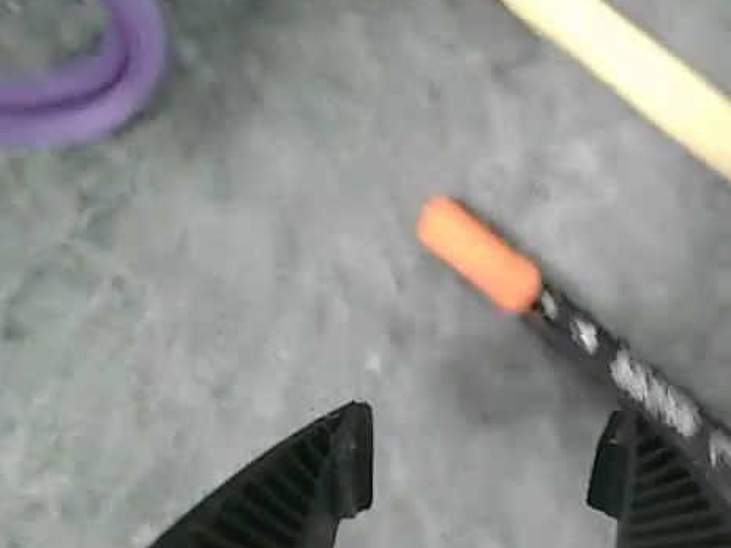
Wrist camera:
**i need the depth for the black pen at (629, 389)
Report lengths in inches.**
~5.9 in

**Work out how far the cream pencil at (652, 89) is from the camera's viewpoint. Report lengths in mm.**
~141 mm

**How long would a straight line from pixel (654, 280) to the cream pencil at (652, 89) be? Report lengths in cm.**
~4.2 cm

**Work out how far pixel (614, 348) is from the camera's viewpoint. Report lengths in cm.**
~14.9 cm

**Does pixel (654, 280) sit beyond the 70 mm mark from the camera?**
yes

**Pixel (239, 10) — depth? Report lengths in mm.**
~143 mm

